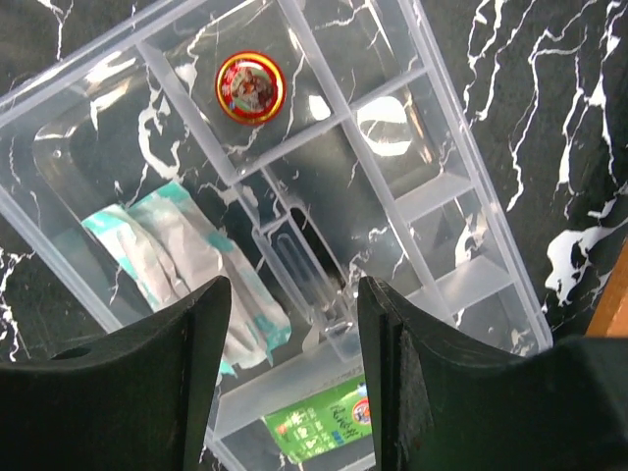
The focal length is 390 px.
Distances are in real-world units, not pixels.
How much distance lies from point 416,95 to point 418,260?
0.072 meters

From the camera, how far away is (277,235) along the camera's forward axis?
0.169 metres

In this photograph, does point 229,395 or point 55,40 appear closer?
point 55,40

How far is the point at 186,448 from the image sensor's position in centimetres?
9.3

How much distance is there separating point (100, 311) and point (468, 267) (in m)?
0.170

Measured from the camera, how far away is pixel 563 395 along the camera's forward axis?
0.122 ft

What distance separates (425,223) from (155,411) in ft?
0.443

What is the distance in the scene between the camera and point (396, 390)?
8.8 cm

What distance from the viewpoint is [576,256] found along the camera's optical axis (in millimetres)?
187

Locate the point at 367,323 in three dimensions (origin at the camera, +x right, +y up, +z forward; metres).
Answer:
(0.017, -0.027, 0.125)

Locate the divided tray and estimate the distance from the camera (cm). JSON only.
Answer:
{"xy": [383, 132], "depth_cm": 16.0}

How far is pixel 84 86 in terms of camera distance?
0.471ft

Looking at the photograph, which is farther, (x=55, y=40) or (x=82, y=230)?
(x=82, y=230)

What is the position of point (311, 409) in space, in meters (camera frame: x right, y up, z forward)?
(-0.001, -0.075, 0.169)

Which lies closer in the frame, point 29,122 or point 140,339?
point 140,339

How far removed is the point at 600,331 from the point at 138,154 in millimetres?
216

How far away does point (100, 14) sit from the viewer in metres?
0.137

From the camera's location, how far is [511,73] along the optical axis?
0.517 ft
